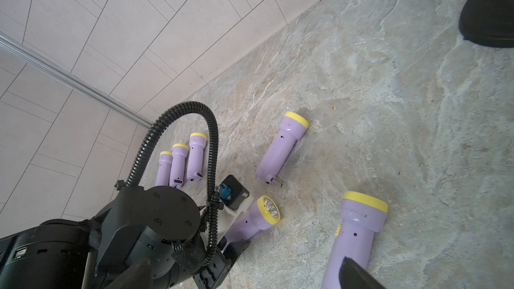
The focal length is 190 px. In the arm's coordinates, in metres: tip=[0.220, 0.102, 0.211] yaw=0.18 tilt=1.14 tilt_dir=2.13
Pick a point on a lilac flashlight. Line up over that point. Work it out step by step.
Lilac flashlight: pixel (362, 212)
Going straight down, the gripper lands at: (350, 276)
Offset right in the picture ~ 0.037 m
Offset up in the picture ~ 0.055 m
Picture right, in the arm's axes = (cos(yaw), sin(yaw)) = (cos(0.18), sin(0.18)) = (0.984, 0.179)
Picture up, in the arm's axes = (-sin(yaw), cos(yaw)) = (-0.179, 0.984)
Move = offset right * picture right + offset up * picture up = 0.037 * (0.984, 0.179) + 0.055 * (-0.179, 0.984) = (0.027, 0.061) m
Goal = tip + move = (0.220, 0.102) + (0.027, 0.061) = (0.247, 0.163) m
Length of the move = sqrt(0.027**2 + 0.061**2) = 0.067 m
Lined up to begin with (within 0.02 m)? 0.067 >= 0.02, so no
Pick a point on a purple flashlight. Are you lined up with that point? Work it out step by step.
Purple flashlight: pixel (197, 143)
Going straight down, the gripper lands at: (350, 276)
Offset right in the picture ~ -0.298 m
Offset up in the picture ~ 0.287 m
Picture right, in the arm's axes = (cos(yaw), sin(yaw)) = (cos(0.18), sin(0.18)) = (0.984, 0.179)
Picture up, in the arm's axes = (-sin(yaw), cos(yaw)) = (-0.179, 0.984)
Move = offset right * picture right + offset up * picture up = -0.298 * (0.984, 0.179) + 0.287 * (-0.179, 0.984) = (-0.345, 0.229) m
Goal = tip + move = (0.220, 0.102) + (-0.345, 0.229) = (-0.125, 0.331) m
Length of the move = sqrt((-0.345)**2 + 0.229**2) = 0.414 m
Lined up (within 0.02 m)? 0.414 >= 0.02, so no
